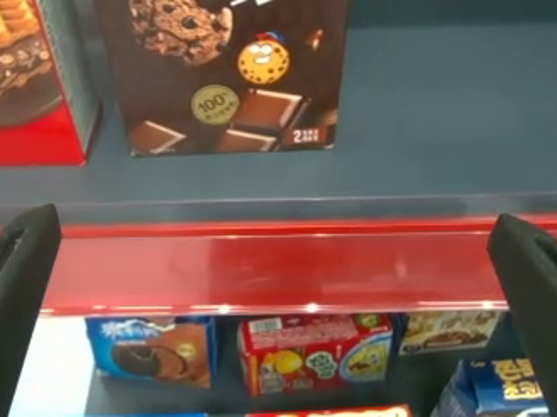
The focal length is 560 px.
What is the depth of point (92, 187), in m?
0.217
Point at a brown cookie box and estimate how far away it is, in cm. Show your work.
Location: (159, 78)
Edges: (109, 52), (344, 52)
Span in pixels = 344 - 109 = 235 px
True span: about 8.4 cm
Distance from the camera = focal length * true span / span in pixels = 560 * 8.4 / 235 = 20.0 cm
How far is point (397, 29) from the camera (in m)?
0.286
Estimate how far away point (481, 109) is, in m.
0.243
